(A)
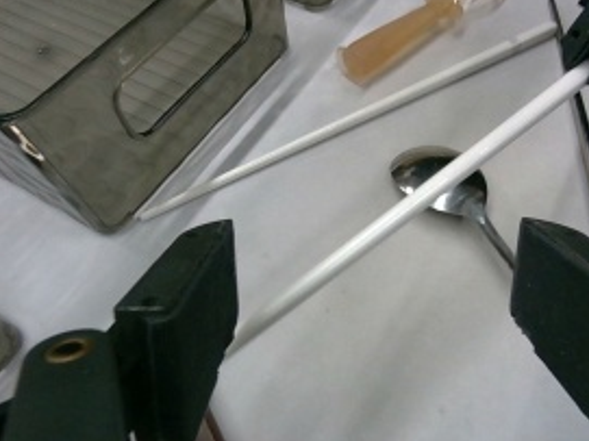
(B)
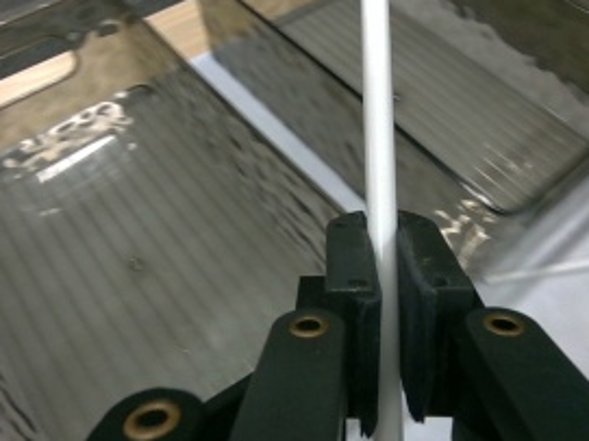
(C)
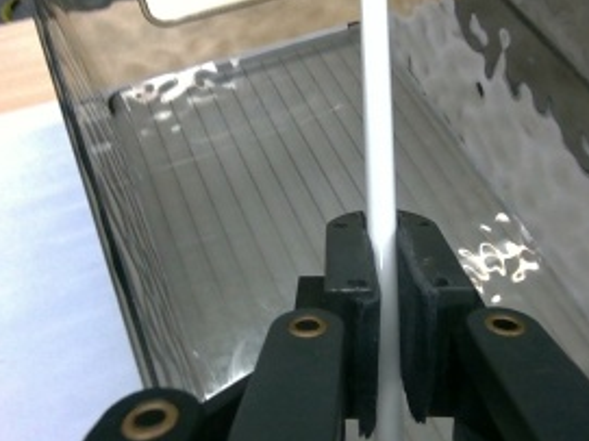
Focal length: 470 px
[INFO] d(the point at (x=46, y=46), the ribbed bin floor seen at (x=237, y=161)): 3.5 inches
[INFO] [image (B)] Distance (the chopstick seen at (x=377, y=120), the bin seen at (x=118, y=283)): 8.0 inches
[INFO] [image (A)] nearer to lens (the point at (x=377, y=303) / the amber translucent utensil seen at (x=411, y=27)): the point at (x=377, y=303)
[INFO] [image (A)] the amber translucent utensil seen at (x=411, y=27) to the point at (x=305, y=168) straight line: 4.2 inches
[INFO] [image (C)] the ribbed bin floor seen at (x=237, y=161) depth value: 8.7 inches
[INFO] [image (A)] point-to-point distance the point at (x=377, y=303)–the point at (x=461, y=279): 1.4 inches
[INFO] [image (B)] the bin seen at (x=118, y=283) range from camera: 10.3 inches
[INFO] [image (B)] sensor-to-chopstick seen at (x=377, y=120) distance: 3.9 inches
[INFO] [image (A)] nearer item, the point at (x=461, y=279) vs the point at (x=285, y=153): the point at (x=461, y=279)
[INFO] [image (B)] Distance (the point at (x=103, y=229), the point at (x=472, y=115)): 9.6 inches
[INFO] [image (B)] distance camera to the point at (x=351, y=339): 3.0 inches
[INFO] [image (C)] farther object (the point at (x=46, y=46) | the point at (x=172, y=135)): the point at (x=172, y=135)
